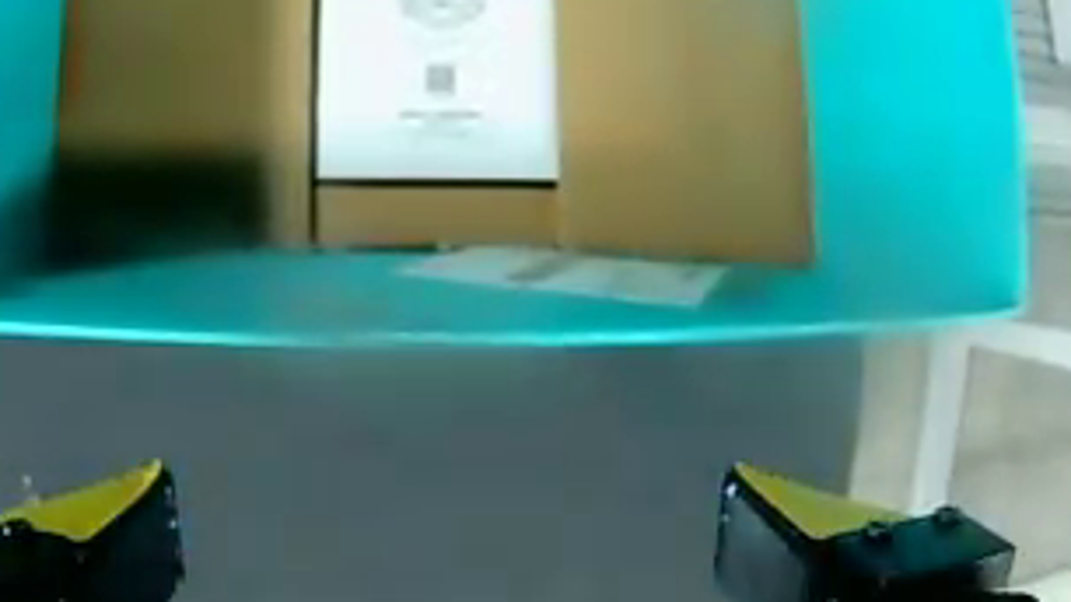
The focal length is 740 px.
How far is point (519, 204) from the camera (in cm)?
34.6
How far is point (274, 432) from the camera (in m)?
0.35
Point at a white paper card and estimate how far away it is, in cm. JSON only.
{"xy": [435, 26], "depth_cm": 34.5}
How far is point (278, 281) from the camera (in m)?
0.27
